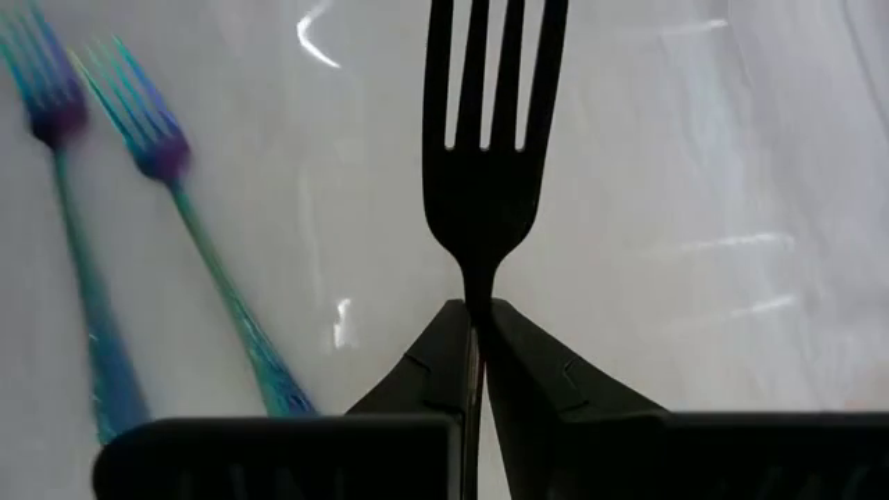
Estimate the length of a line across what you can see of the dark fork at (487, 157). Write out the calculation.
Real size ≈ 2.7 cm
Edge pixels: (423, 150), (543, 164)
Size in pixels = √((543 − 423)² + (164 − 150)²) = 121 px
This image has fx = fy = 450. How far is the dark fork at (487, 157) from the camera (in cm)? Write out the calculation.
Distance = focal length × real size ÷ size in pixels = 450 × 2.7 ÷ 121 = 10.0 cm
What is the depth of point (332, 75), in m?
0.249
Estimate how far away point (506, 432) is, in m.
0.086
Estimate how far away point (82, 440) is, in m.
0.203
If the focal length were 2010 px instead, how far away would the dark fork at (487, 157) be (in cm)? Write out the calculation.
Distance = focal length × real size ÷ size in pixels = 2010 × 2.7 ÷ 121 = 44.9 cm
